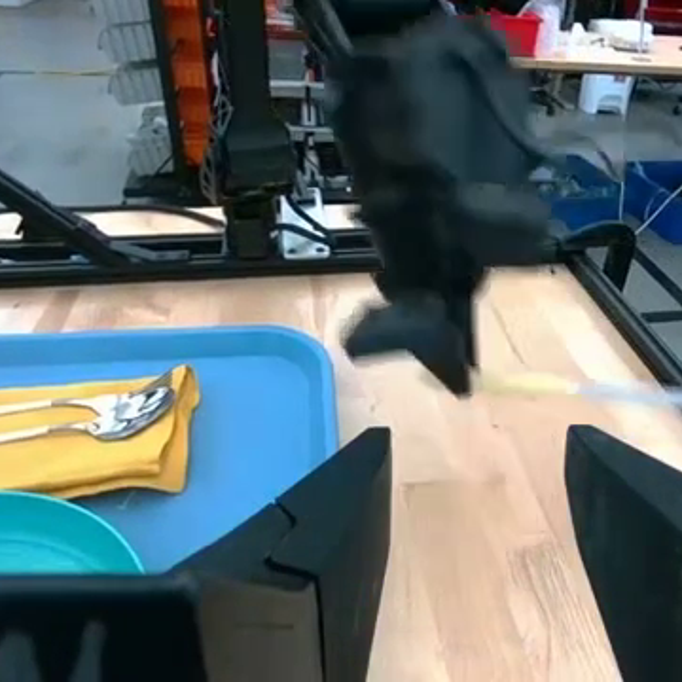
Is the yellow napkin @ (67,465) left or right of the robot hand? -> left
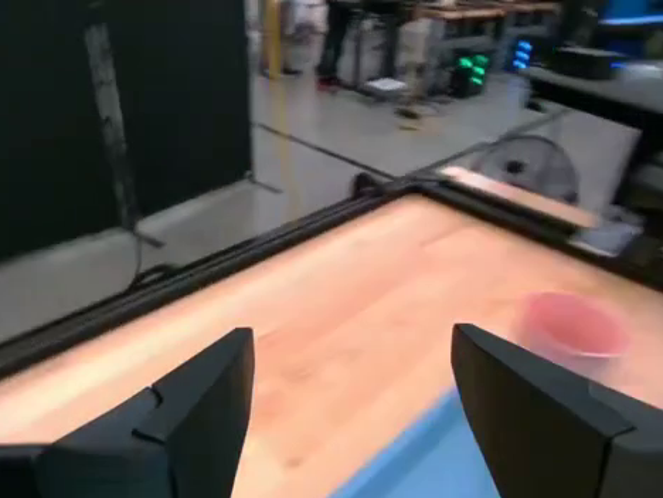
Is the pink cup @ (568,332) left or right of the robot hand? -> right
